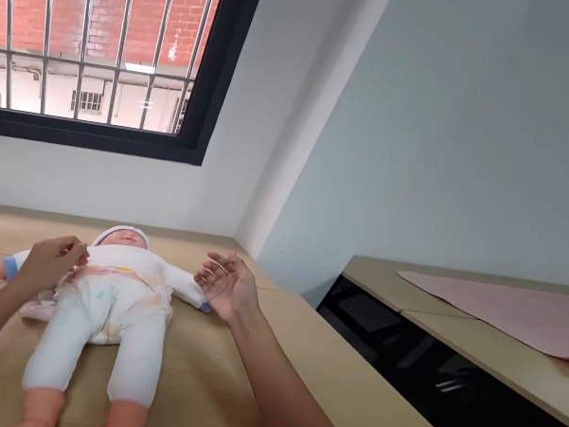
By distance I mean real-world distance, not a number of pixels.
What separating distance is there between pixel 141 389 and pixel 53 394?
88mm

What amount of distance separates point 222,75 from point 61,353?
0.894 metres

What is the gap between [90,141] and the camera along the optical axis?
0.758 m

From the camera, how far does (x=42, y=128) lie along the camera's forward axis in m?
0.692

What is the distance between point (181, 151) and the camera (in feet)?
2.877

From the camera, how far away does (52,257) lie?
292mm

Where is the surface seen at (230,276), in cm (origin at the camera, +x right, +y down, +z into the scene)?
(-7.2, 12.4, 45.7)

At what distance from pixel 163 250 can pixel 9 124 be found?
0.661 m

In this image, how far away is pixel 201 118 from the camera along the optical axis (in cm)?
86.4

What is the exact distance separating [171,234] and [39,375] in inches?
30.06

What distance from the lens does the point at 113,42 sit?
3383 millimetres

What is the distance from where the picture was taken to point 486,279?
1.523m

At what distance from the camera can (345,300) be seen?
4.120 ft

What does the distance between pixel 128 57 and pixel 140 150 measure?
4321 millimetres

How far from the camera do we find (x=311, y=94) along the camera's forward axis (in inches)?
34.69

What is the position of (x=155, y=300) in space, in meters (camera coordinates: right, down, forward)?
(-0.155, 0.153, 0.368)

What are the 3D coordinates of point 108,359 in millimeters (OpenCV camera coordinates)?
(-202, 249, 321)

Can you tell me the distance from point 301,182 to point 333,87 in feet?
0.905
